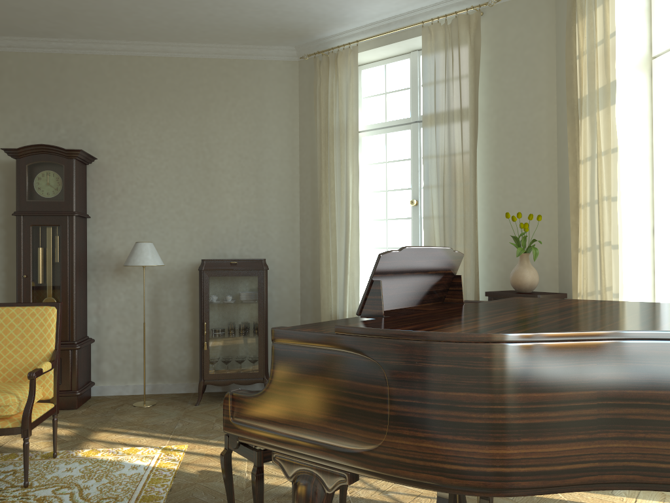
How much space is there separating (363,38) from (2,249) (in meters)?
4.13

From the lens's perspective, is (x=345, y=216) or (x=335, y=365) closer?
(x=335, y=365)

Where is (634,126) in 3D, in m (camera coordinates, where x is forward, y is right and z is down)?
(3.86, 1.99, -0.83)

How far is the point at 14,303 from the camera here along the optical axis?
4086 millimetres

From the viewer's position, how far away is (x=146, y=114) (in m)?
6.01

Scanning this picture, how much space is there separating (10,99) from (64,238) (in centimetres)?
165

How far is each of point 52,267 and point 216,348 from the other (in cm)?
170

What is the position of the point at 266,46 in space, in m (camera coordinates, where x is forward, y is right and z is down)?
(6.05, -0.71, -2.14)

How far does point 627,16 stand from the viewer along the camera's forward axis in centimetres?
386

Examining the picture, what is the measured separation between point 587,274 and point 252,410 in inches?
103

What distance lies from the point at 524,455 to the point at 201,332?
170 inches

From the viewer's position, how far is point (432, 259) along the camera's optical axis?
8.30 feet

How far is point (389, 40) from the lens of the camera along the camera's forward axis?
5.49 meters

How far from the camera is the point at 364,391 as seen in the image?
1.74 m

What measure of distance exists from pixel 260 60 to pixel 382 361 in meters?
5.11

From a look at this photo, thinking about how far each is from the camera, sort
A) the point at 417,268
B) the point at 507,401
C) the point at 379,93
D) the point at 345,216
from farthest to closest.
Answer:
the point at 379,93 → the point at 345,216 → the point at 417,268 → the point at 507,401

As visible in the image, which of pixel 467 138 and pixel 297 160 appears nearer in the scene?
pixel 467 138

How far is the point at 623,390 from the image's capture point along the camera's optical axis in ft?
5.35

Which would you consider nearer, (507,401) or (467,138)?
(507,401)

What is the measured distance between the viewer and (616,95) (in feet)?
11.4

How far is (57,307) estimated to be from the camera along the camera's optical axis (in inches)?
162

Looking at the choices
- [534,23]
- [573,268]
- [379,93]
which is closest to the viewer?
[573,268]

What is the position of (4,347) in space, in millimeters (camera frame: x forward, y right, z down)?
(3997, -2278, 660)
